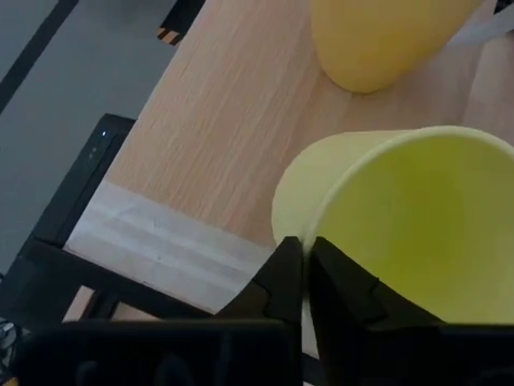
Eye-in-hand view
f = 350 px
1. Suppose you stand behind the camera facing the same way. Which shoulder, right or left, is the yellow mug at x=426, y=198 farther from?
left
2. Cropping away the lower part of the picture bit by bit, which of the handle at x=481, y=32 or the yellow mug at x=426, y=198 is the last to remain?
the handle
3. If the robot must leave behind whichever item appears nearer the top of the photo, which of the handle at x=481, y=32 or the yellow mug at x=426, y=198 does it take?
the yellow mug
